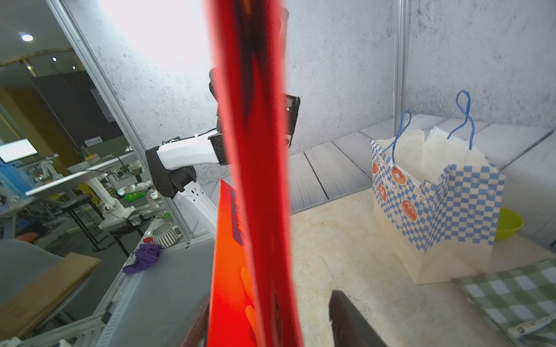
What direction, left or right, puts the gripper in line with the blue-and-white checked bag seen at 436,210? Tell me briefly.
The answer is right.
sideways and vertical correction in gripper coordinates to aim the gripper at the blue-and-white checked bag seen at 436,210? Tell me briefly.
Shift 32.8 cm right and 13.3 cm down.
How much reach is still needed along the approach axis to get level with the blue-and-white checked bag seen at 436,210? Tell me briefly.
Around 27.4 cm forward.
